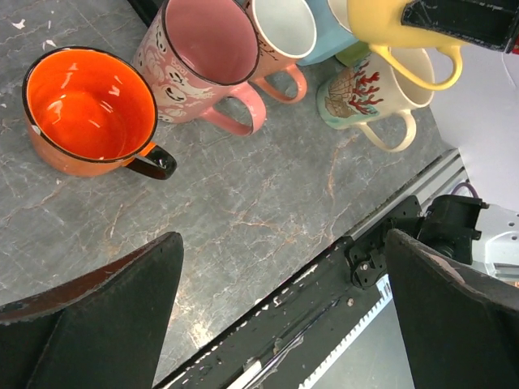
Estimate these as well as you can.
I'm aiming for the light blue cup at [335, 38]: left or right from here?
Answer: Easy: right.
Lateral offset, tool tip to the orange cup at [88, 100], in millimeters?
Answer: Something like 172 mm left.
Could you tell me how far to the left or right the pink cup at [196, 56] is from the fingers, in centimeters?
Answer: Around 9.0 cm left.
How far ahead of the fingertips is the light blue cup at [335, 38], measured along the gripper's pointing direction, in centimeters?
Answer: The light blue cup at [335, 38]: 32.4 cm.
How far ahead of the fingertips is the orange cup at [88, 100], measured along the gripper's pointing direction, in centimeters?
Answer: The orange cup at [88, 100]: 18.1 cm.
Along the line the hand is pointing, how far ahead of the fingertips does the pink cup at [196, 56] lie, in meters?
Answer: Approximately 0.264 m.
